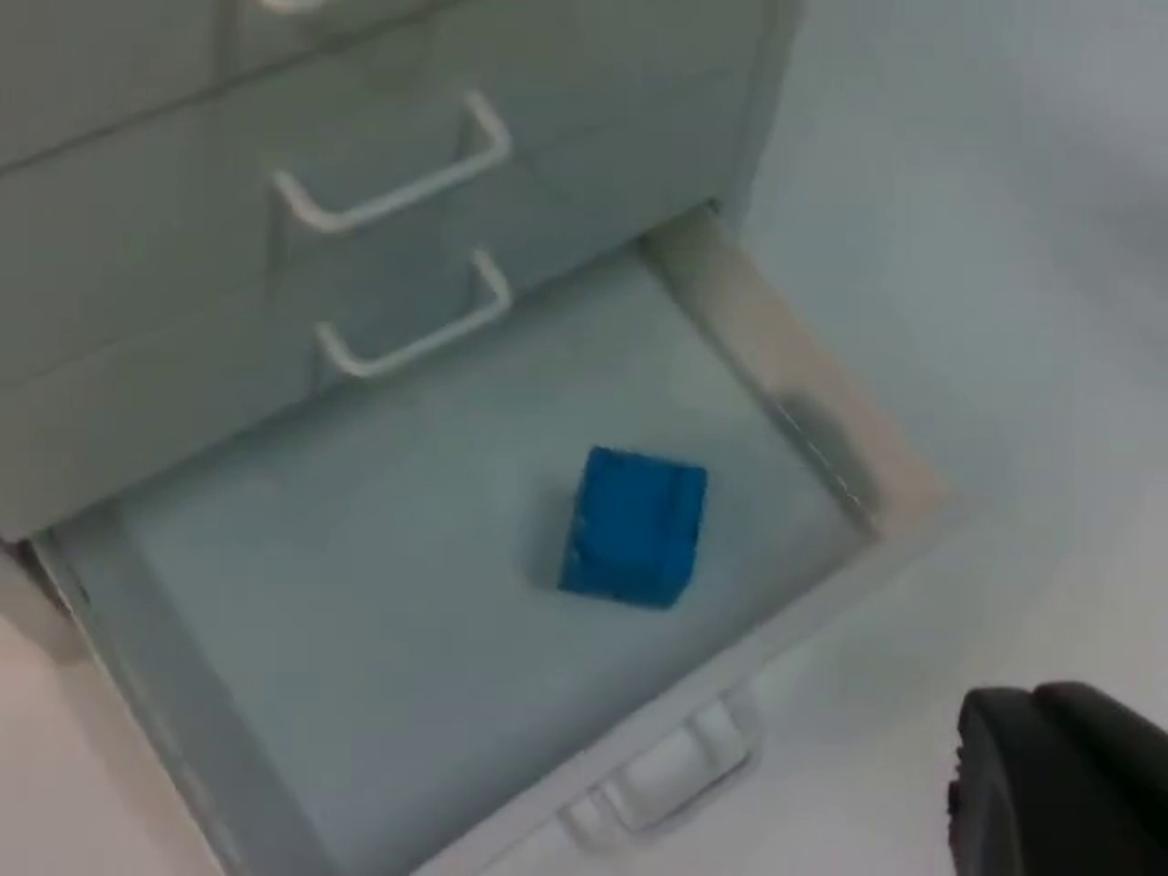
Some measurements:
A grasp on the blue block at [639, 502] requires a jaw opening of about 1.9in.
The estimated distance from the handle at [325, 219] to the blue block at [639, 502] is 6.7in.
